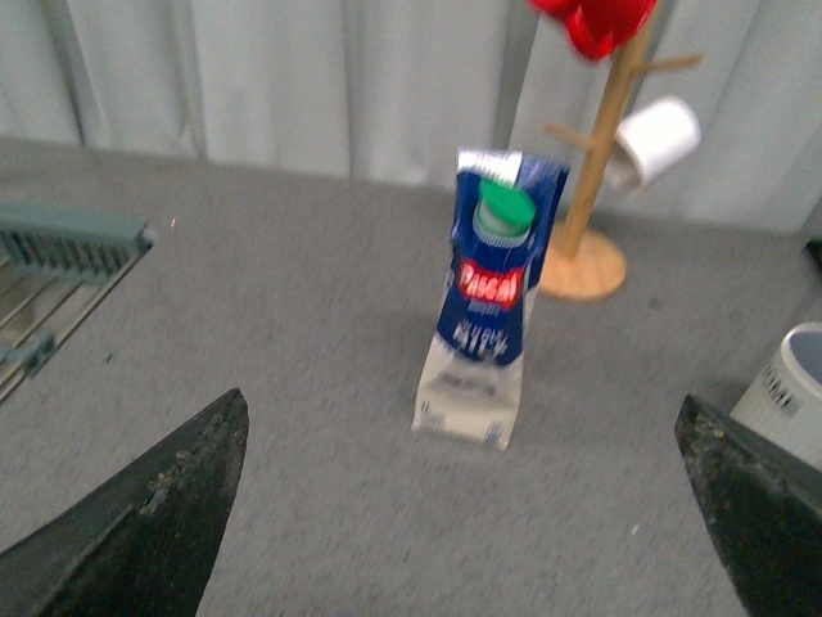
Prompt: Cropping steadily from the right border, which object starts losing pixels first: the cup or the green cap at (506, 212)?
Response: the cup

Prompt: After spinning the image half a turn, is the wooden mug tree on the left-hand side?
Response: yes

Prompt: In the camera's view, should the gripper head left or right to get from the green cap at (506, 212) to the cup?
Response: right

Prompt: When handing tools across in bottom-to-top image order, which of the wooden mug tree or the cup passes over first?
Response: the wooden mug tree

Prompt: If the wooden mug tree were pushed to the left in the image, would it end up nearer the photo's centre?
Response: yes

